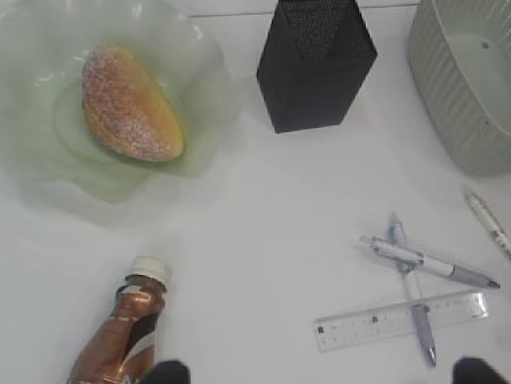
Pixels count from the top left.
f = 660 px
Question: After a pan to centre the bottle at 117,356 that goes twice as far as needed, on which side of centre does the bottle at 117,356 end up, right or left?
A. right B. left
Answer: A

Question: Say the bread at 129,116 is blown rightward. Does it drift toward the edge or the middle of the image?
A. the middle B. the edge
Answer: A

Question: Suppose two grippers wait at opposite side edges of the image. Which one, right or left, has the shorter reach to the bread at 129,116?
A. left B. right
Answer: A

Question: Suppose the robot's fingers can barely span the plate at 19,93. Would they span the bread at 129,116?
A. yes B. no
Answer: A

